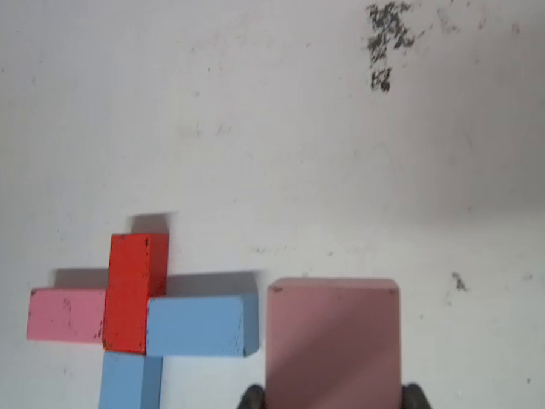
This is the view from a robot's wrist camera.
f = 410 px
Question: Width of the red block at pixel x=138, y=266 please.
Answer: The span of the red block at pixel x=138, y=266 from edge to edge is 33mm.

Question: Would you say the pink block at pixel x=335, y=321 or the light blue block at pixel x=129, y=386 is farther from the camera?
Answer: Between the pink block at pixel x=335, y=321 and the light blue block at pixel x=129, y=386, the object deeper in the scene is the light blue block.

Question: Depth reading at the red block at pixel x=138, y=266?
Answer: The camera sees the red block at pixel x=138, y=266 at a depth of 230mm.

